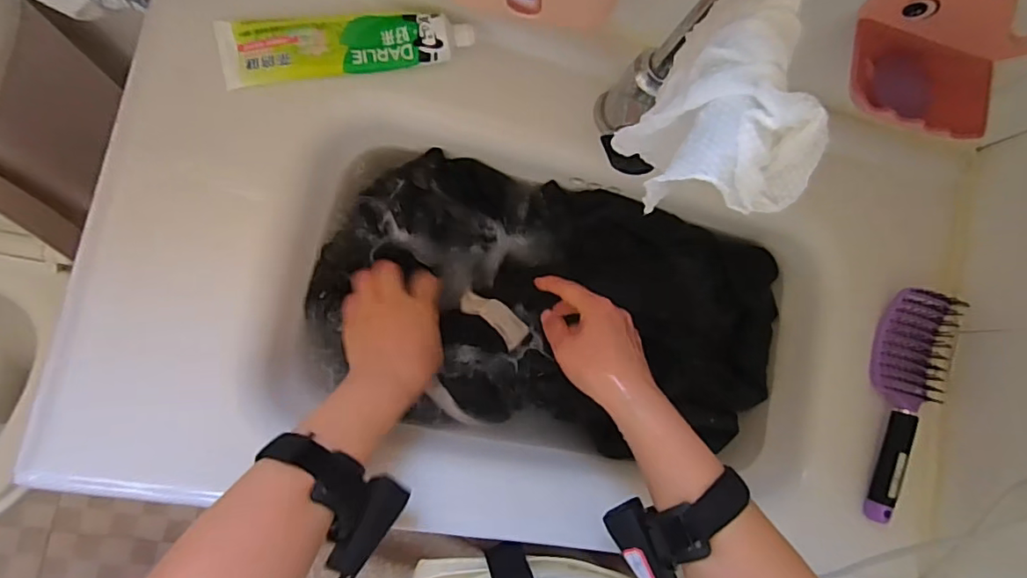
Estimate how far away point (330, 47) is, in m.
0.441
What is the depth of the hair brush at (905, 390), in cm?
55.7
